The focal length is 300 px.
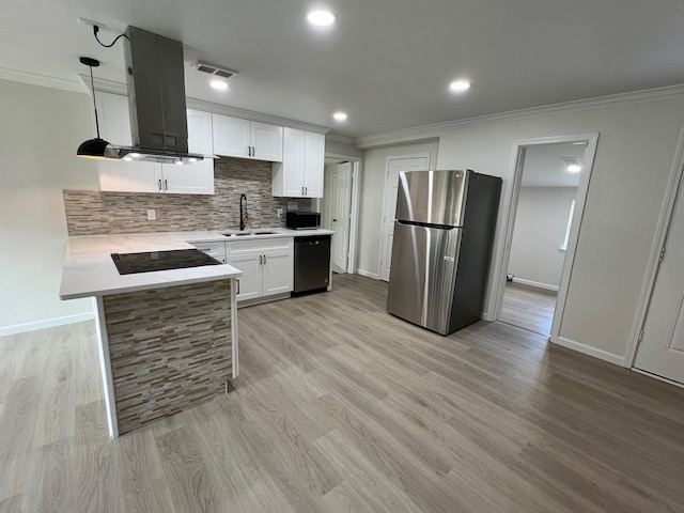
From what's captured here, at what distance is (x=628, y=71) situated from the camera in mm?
2180

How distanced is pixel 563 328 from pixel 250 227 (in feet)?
13.0

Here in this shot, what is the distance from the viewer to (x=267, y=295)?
3955 mm

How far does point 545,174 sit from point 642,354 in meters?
3.12

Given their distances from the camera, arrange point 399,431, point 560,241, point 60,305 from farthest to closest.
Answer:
point 560,241 > point 60,305 > point 399,431

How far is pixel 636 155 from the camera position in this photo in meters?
2.63

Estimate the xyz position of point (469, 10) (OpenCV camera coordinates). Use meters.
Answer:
(0.67, -1.30, 1.58)

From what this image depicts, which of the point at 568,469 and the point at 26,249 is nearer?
the point at 568,469

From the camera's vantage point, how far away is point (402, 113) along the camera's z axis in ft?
11.7

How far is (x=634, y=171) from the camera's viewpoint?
2.65m

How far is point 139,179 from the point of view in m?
3.11

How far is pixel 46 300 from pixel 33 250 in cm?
53

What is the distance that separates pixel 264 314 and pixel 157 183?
1863 mm

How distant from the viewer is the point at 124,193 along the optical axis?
325 centimetres

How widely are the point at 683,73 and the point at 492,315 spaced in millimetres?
2665

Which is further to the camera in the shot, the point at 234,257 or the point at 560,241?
the point at 560,241

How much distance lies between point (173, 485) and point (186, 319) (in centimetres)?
88

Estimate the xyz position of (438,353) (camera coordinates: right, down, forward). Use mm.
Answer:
(937, 937, 2895)

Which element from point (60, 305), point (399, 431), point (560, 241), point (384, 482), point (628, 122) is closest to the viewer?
point (384, 482)

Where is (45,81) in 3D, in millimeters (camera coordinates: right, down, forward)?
(-2765, -1629, 2787)

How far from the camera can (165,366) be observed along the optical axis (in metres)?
1.91

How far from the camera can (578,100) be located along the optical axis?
9.31 feet
